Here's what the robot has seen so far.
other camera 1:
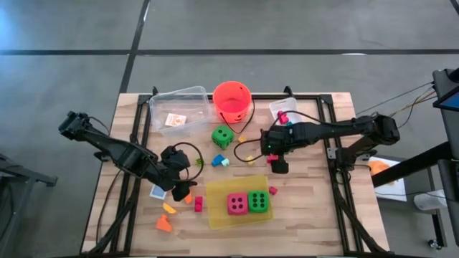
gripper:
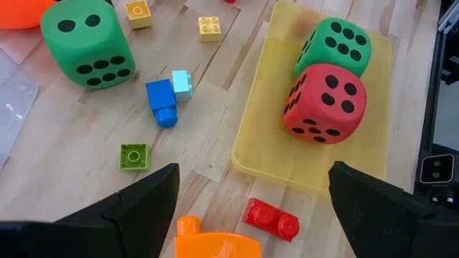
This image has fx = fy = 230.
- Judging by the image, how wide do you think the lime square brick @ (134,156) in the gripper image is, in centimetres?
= 3.4
